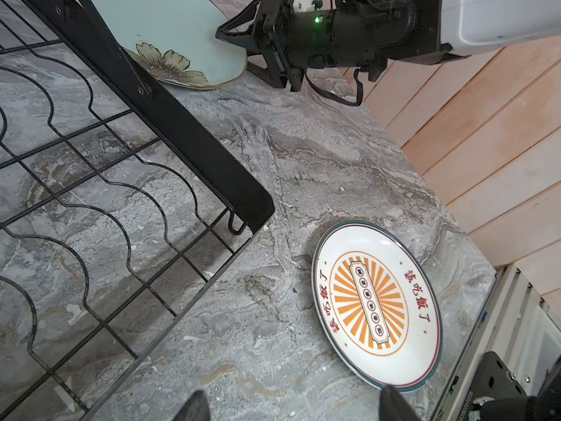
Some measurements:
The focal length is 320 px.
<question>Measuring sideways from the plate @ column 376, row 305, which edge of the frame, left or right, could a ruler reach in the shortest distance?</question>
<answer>Right</answer>
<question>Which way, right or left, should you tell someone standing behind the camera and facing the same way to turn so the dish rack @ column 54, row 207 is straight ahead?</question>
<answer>Left</answer>
